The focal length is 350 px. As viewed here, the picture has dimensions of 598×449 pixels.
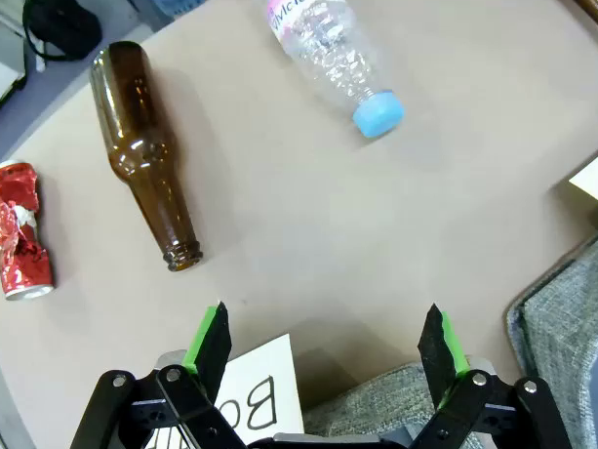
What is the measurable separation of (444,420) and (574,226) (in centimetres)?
23.9

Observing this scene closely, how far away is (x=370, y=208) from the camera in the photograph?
24.4 centimetres

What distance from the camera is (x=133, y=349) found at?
25.2 centimetres

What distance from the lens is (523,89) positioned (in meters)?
0.241

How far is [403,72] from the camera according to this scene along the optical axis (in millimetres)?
257

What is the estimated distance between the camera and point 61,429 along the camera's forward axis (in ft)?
0.826

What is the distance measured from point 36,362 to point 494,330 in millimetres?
412

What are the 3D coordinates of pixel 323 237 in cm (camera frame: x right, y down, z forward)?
(1.7, 0.9, 24.6)

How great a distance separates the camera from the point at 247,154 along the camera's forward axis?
10.36 inches

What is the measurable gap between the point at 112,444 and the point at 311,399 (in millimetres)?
185

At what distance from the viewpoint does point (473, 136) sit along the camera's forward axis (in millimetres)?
242

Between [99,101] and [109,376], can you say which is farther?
[99,101]

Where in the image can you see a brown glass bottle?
(141, 153)

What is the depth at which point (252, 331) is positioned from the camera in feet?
0.794

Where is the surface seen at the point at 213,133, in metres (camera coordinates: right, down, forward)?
(-0.069, -0.073, 0.270)

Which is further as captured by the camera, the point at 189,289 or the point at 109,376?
the point at 189,289

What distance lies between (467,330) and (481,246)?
6.1 centimetres

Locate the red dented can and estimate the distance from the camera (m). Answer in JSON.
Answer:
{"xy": [20, 230], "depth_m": 0.254}
